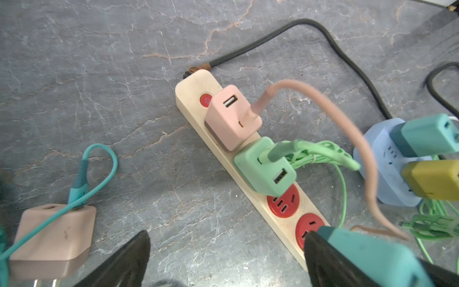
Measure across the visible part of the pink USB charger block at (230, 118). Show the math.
Actual span ≈ 3.8 cm
Edges: (213, 97), (246, 138)
Span in the image = √((246 - 213)² + (138 - 97)²) = 53 px
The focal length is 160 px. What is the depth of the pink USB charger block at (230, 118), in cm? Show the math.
Distance from the camera = focal length · actual span / span in the image = 160 · 3.8 / 53 = 11.5 cm
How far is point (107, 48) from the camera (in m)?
0.18
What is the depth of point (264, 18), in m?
0.25
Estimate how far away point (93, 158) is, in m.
0.16
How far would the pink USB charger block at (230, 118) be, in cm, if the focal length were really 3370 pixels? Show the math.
Distance from the camera = focal length · actual span / span in the image = 3370 · 3.8 / 53 = 241.6 cm
